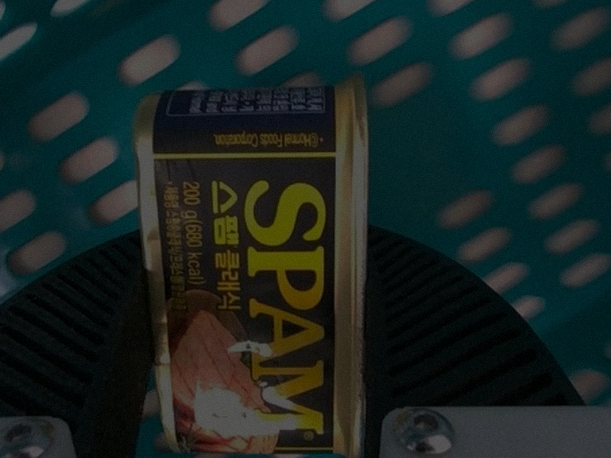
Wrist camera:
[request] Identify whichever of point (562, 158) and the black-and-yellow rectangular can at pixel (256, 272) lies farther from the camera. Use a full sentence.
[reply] Of point (562, 158) and the black-and-yellow rectangular can at pixel (256, 272), the one farther from the camera is point (562, 158).
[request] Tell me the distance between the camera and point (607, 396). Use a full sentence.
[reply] From the viewpoint of this photo, point (607, 396) is 20.0 cm away.
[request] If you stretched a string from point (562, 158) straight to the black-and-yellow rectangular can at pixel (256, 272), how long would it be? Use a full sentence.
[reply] The real-world distance between point (562, 158) and the black-and-yellow rectangular can at pixel (256, 272) is approximately 15.8 cm.
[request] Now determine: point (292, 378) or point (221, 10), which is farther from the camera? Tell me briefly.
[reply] For point (292, 378) versus point (221, 10), the deeper object is point (221, 10).
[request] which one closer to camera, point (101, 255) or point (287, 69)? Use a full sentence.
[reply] Between point (101, 255) and point (287, 69), the lens is nearest to point (101, 255).
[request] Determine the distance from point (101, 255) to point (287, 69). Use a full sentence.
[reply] Measured point to point, point (101, 255) and point (287, 69) are 10.5 cm apart.
